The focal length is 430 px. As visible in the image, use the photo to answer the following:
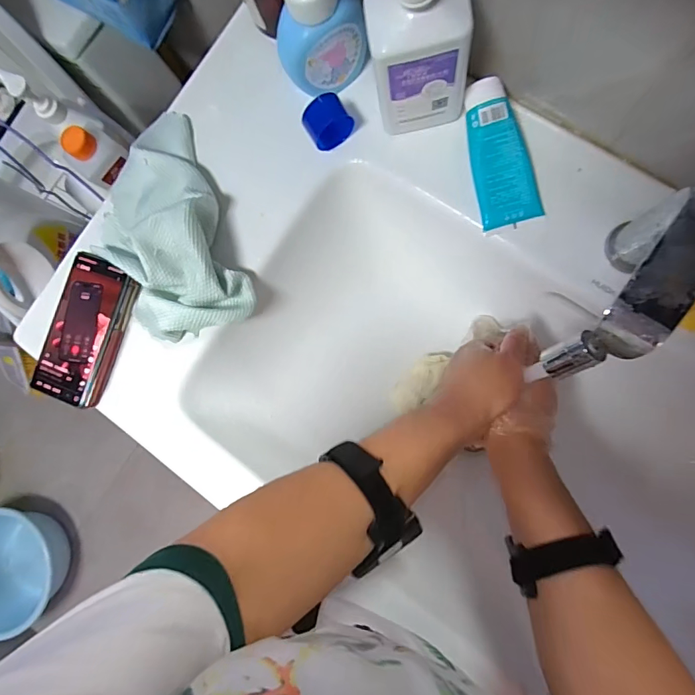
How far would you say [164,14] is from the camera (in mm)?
624

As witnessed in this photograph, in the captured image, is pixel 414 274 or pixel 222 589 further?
pixel 414 274

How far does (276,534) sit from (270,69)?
48.4cm

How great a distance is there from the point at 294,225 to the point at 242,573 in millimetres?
354

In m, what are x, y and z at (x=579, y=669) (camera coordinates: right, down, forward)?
(0.146, 0.203, 0.270)

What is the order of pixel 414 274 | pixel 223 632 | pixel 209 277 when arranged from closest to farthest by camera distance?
pixel 223 632 < pixel 209 277 < pixel 414 274

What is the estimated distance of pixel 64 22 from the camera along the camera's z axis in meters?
0.691

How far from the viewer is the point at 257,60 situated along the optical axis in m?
0.483

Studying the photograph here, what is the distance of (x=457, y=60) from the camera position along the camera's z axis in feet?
1.168

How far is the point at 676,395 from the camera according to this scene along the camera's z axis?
450mm

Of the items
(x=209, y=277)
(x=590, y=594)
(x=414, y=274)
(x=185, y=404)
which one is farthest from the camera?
(x=414, y=274)

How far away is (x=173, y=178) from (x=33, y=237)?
1.023 feet

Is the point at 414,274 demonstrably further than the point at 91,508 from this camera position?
No

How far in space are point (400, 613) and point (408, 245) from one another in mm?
400

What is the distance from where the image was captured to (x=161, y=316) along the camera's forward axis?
43.7 centimetres

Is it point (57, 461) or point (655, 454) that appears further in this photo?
point (57, 461)

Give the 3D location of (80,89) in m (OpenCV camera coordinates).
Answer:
(-0.473, -0.458, 0.757)

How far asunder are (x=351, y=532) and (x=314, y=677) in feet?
0.413

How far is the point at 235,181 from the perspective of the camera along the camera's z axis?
481mm

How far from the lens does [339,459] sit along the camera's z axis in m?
0.319

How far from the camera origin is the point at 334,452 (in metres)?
0.324

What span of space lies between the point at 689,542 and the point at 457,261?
388 mm

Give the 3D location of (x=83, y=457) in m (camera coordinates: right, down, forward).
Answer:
(-0.812, 0.337, 1.312)
